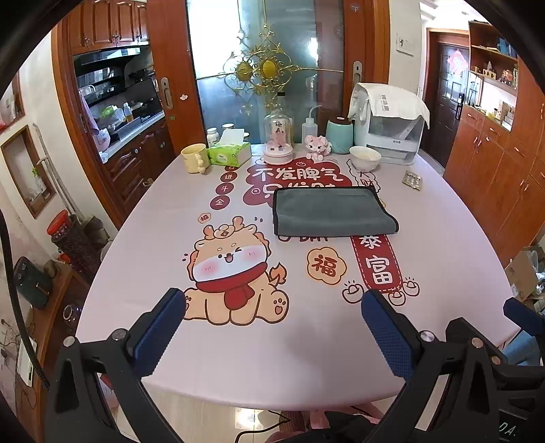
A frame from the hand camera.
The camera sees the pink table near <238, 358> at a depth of 29 centimetres.
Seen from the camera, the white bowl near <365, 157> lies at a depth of 65 centimetres.
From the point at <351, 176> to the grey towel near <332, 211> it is 22 centimetres.
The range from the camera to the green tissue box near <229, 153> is 68 centimetres.
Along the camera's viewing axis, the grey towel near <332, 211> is 50 centimetres out.
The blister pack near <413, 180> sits 62 centimetres from the camera.
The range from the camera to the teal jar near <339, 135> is 70 centimetres.
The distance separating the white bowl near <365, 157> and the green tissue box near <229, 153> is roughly 48 centimetres.
